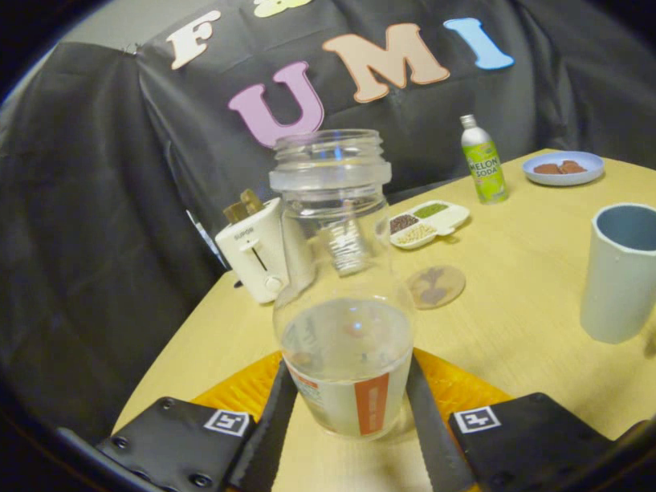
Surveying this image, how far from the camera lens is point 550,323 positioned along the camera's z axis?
0.17m

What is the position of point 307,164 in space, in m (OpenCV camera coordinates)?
(-0.007, -0.030, 0.080)

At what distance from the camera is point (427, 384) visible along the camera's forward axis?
9.6cm

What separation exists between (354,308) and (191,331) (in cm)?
54.8

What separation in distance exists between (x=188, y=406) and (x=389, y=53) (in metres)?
0.97

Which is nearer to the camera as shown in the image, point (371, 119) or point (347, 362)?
point (347, 362)

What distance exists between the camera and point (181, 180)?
2.654ft

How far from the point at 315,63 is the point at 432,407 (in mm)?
933

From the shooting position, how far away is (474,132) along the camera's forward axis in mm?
375

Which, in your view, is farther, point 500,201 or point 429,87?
point 429,87

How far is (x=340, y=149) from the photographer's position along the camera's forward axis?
3.09 inches

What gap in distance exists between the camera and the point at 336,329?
0.09 meters

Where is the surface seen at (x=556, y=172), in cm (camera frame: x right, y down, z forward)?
(48.4, -18.8, 38.3)

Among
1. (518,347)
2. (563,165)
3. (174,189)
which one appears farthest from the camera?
(174,189)

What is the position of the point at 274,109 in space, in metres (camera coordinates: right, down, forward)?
(-0.183, -0.494, 0.720)

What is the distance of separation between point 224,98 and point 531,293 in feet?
3.24

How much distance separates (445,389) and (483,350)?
0.14m

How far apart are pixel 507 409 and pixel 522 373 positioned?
0.452ft

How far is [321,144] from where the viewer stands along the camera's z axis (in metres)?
0.08

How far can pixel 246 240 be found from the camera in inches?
16.70

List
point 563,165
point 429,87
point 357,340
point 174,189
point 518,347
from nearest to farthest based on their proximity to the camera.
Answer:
point 357,340, point 518,347, point 563,165, point 429,87, point 174,189

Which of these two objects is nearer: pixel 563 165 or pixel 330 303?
pixel 330 303

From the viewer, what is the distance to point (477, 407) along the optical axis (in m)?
0.07
